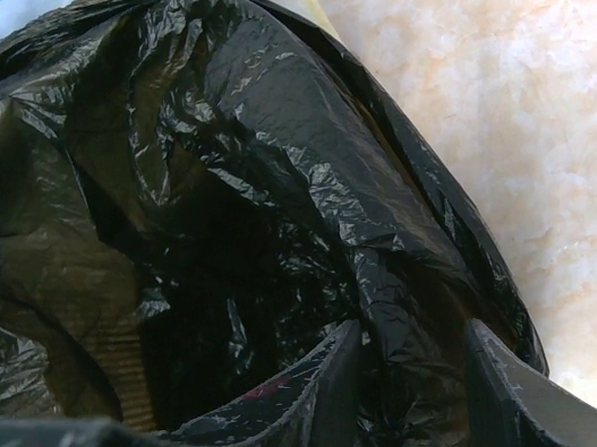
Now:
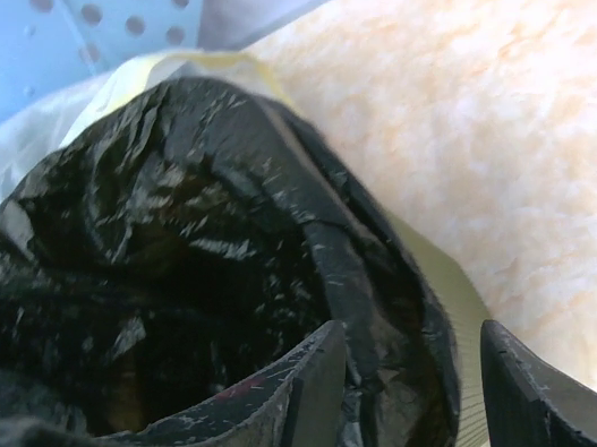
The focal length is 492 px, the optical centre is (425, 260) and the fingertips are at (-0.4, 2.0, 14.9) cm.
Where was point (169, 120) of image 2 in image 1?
[213, 37]
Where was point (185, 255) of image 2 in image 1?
[201, 177]
